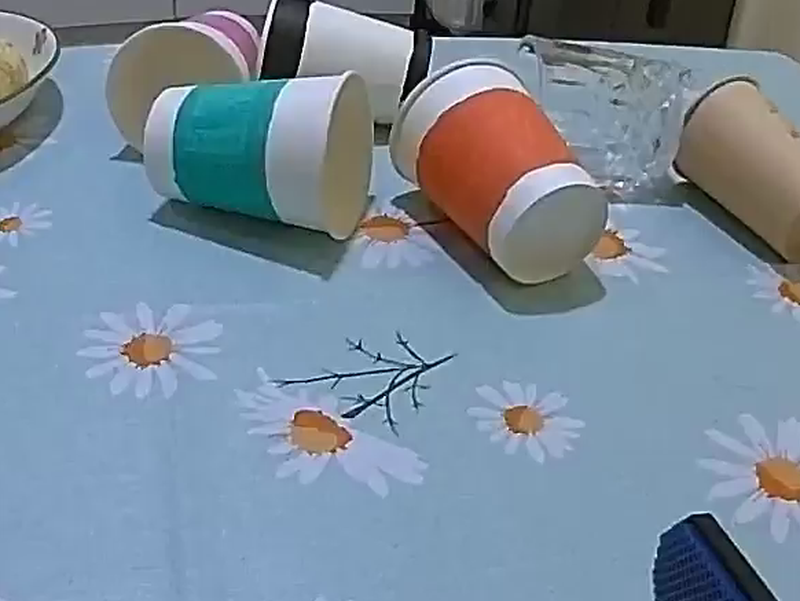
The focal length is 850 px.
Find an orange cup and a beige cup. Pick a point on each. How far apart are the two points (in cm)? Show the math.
Orange cup: at (488, 157), depth: about 35.3 cm
Beige cup: at (747, 157), depth: about 39.1 cm
Difference in the image plane: about 14.6 cm
Depth difference = 39.1 - 35.3 = 3.8 cm
Distance = sqrt(difference in the image plane^2 + depth difference^2) = sqrt(14.6^2 + 3.8^2) = 15.1 cm
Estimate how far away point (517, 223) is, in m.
0.34
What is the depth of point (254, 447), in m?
0.29
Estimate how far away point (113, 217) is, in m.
0.40
